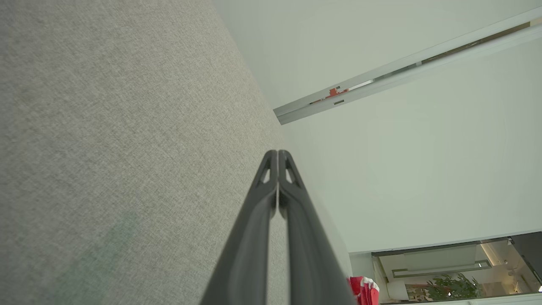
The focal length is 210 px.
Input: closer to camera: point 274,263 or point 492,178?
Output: point 274,263
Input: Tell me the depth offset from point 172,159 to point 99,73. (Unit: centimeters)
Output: -3.4
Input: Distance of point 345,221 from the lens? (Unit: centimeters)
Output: 106.3
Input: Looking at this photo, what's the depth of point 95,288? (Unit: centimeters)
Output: 11.7
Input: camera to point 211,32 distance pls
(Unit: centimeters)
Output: 31.2
